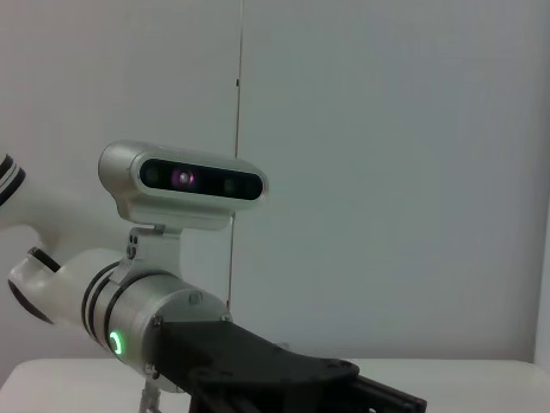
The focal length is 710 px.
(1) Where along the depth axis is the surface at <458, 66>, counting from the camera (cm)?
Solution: 80.1 cm
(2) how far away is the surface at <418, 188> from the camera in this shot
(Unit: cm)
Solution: 81.9 cm
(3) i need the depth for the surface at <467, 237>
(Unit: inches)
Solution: 32.9 in
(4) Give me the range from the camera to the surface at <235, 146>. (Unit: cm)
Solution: 78.3 cm
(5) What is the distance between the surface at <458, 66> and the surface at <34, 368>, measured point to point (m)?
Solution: 0.559 m
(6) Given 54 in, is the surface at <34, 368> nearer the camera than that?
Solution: yep
